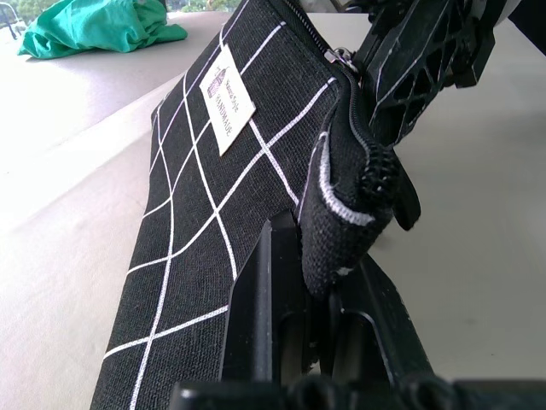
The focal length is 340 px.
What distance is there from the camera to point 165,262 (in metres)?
0.135

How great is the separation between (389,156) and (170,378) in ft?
0.294

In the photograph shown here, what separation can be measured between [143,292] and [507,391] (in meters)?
0.121

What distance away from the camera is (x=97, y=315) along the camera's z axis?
0.125 m

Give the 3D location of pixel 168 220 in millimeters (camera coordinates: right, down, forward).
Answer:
(-48, 7, 157)

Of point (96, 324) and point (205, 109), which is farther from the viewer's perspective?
point (205, 109)

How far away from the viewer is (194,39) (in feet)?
1.548

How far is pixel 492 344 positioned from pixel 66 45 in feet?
1.718

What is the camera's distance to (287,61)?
0.408 feet

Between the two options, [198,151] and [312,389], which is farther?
[198,151]

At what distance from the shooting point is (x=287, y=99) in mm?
119

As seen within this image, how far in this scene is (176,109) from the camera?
20.1cm

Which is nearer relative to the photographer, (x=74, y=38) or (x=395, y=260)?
(x=395, y=260)

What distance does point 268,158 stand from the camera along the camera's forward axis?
0.391 feet

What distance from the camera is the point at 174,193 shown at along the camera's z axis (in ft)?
0.550

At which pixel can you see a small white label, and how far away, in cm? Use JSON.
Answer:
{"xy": [223, 100], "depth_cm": 15.6}

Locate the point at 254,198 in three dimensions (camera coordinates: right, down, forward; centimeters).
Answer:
(-0.6, -0.3, 11.8)

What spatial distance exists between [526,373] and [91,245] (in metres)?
0.173
